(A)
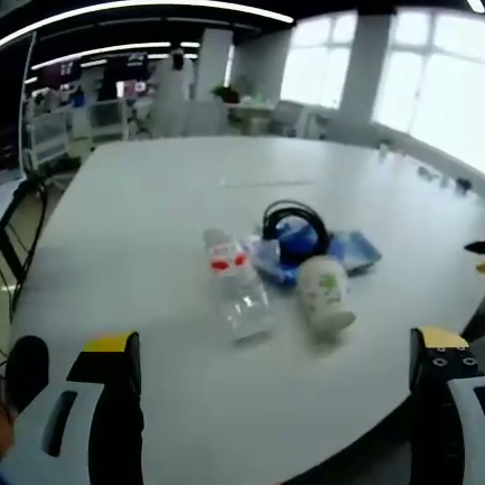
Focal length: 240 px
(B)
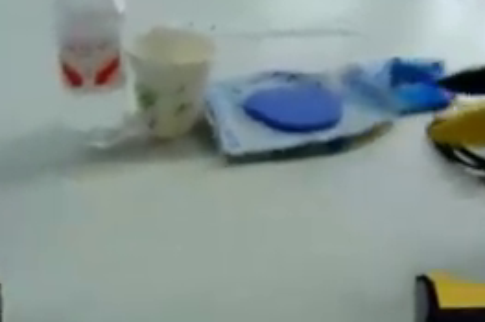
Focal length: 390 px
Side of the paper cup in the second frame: left.
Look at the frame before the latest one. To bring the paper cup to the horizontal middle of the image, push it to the left.
